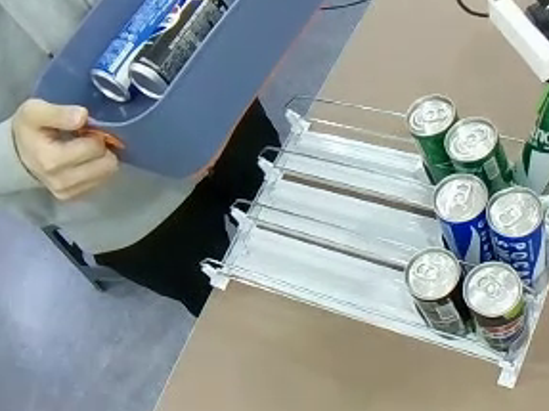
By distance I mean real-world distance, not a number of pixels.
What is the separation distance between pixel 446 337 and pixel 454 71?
1.189ft

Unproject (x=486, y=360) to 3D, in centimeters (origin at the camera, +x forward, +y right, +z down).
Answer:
(65.7, 21.1, 15.6)

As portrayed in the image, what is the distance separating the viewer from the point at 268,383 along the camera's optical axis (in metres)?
0.741

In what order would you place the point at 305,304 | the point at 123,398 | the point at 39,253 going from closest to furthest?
the point at 305,304 → the point at 123,398 → the point at 39,253

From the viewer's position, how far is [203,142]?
0.621 metres

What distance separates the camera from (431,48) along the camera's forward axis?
889 mm

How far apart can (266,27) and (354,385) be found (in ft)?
1.223

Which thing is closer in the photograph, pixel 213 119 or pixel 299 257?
pixel 213 119

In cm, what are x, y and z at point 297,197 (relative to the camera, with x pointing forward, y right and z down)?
(84.0, 2.7, -1.0)

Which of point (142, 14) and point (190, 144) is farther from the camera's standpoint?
point (142, 14)

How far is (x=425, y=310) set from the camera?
0.611 meters

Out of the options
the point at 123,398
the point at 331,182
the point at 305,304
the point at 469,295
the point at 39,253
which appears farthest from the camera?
the point at 39,253

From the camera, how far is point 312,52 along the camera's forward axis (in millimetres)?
2262

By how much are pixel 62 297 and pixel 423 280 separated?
68.91 inches

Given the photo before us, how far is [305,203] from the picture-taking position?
32.76 inches

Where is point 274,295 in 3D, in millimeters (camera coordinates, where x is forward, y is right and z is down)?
(792, -1, 103)

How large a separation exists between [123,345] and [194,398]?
1245mm

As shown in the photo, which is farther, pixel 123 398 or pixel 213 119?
pixel 123 398

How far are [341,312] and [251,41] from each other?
0.308 meters

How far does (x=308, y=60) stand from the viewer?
7.379 feet

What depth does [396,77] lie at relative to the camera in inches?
34.82

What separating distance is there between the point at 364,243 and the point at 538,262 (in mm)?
215

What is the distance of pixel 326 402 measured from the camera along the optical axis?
70.5 cm
